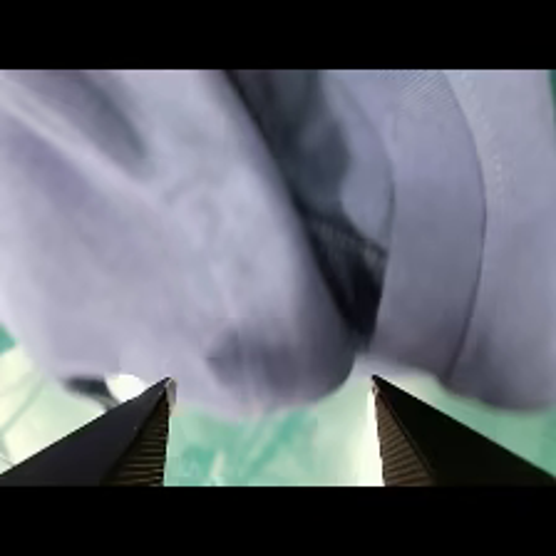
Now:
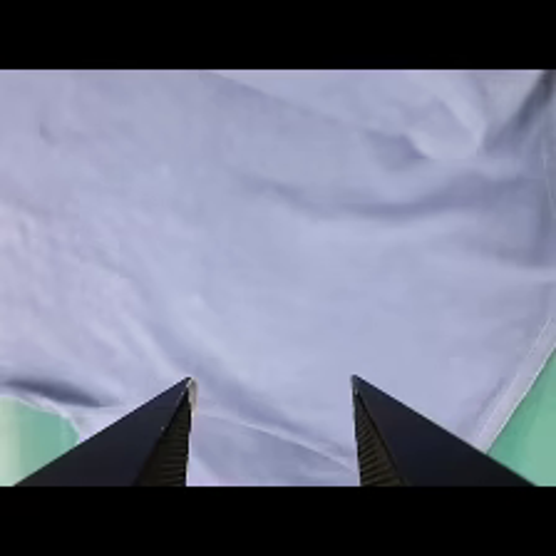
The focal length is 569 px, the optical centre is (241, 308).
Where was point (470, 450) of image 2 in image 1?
on the gripper
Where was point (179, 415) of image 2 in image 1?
on the gripper
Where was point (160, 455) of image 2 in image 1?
on the gripper
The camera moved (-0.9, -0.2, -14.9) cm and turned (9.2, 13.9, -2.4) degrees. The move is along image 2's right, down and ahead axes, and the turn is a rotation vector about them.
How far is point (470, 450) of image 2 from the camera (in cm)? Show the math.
Match in image 1: it moves with the camera, so can't triangulate
Estimated depth ≈ 11.6 cm
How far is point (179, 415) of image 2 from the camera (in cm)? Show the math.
Match in image 1: it moves with the camera, so can't triangulate
Estimated depth ≈ 14.7 cm
